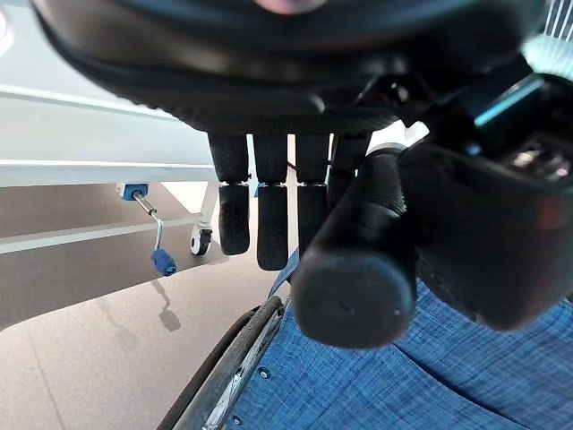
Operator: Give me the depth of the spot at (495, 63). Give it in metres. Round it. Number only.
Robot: 0.05
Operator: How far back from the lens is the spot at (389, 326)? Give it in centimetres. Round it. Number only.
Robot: 7
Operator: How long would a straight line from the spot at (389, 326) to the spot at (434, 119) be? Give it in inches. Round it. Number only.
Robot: 2
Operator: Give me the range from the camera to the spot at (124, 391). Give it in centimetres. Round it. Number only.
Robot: 60
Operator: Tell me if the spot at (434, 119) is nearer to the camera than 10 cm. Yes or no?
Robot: yes
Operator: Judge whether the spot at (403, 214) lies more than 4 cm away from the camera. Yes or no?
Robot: yes
